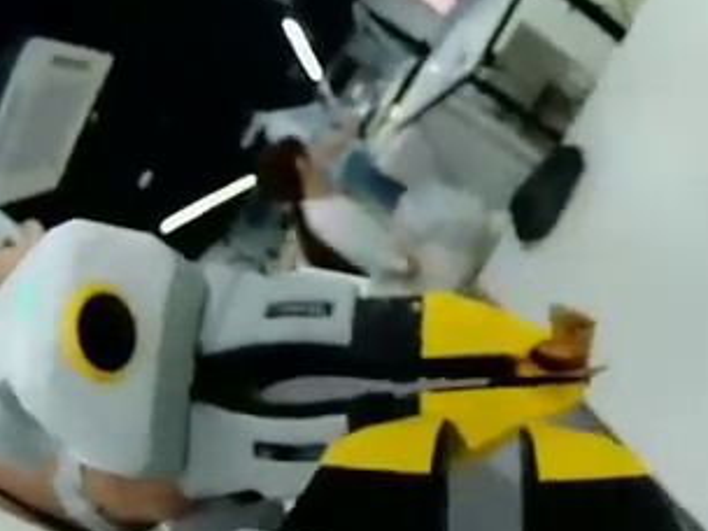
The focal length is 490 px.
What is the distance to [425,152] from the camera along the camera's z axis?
169.4 centimetres

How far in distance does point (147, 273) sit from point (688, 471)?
0.218 meters

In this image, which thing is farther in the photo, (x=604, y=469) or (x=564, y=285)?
(x=564, y=285)

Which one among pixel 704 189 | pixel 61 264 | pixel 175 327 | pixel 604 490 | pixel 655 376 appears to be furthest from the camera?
pixel 704 189

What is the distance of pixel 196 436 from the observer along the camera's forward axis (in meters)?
0.152

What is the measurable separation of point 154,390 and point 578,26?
6.637 ft

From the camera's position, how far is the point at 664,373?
203 mm

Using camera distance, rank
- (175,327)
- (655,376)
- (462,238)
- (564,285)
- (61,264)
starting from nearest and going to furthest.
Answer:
(61,264) → (175,327) → (655,376) → (564,285) → (462,238)

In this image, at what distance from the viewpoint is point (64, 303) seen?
117 mm

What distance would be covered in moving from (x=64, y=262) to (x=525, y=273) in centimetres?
35.9

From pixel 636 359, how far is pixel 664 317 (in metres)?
0.027

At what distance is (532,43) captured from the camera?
5.774 feet

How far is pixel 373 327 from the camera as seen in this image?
5.87 inches

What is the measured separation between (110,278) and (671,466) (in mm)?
225

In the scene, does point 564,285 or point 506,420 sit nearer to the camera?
point 506,420

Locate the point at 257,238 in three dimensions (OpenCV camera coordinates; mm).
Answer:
(-997, -251, 5004)

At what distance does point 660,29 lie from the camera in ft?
1.191

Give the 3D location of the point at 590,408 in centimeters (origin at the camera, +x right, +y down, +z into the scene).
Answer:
(12.5, 8.4, 24.3)

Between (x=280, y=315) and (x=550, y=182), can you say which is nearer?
(x=280, y=315)

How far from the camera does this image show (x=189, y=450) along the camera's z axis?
151 millimetres

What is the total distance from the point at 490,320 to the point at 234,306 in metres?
0.087

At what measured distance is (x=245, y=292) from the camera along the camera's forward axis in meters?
0.172

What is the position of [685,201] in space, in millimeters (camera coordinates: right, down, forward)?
(194, -34, 241)
